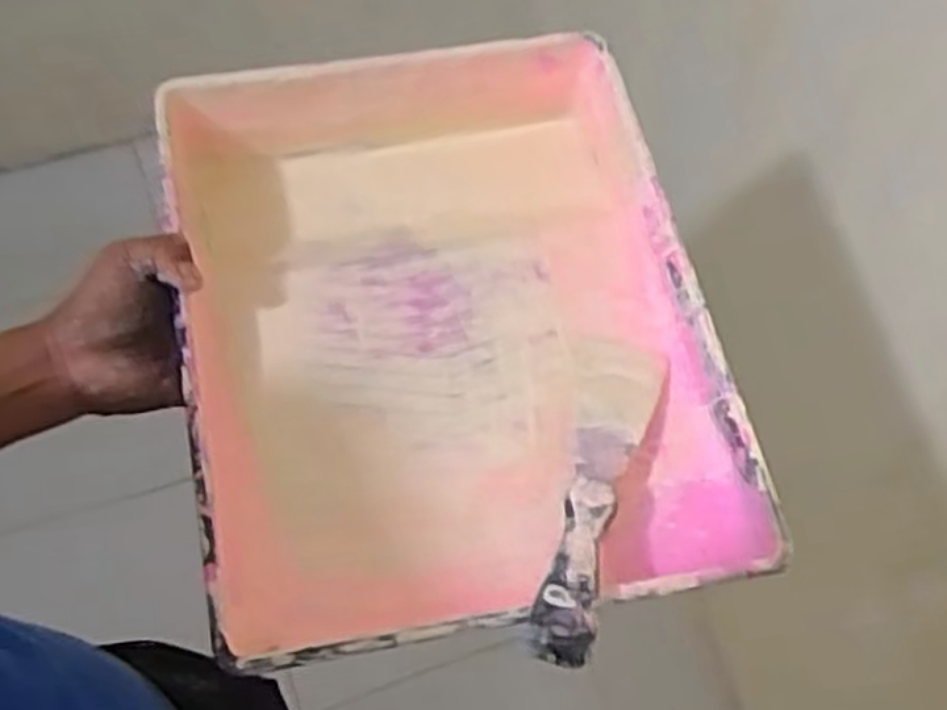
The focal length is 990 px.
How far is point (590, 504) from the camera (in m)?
0.487
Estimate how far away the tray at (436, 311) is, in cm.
56.5
